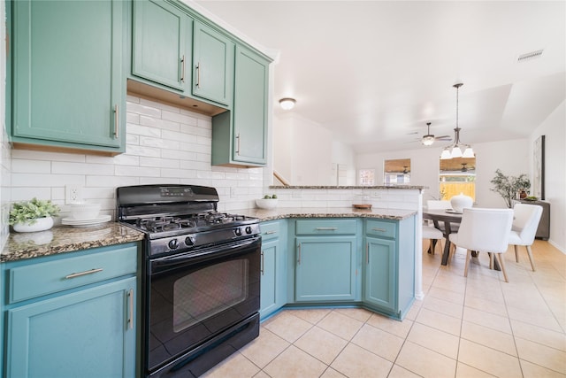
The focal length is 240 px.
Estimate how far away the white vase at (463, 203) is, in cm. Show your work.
Endpoints: (449, 201), (473, 201)
Physical size ~ 35.2 cm
Apparent size = 473 - 449 = 24 px
Depth = focal length * physical size / apparent size = 240 * 35.2 / 24 = 352.0 cm
